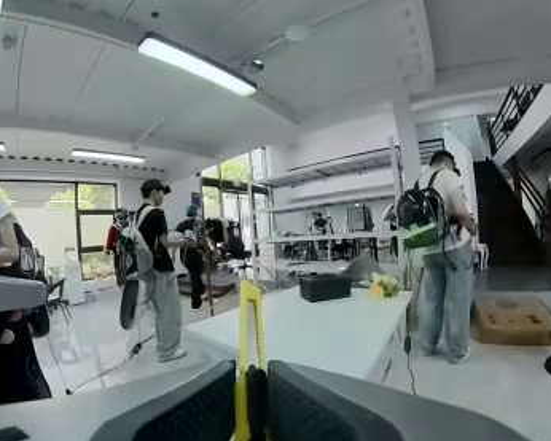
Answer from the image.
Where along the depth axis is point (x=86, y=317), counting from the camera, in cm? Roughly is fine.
306
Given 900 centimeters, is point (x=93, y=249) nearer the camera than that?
yes
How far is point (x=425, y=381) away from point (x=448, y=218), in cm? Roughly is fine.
121
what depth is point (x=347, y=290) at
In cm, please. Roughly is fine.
104
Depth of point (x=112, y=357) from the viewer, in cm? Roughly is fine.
189
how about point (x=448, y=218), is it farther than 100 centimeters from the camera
yes
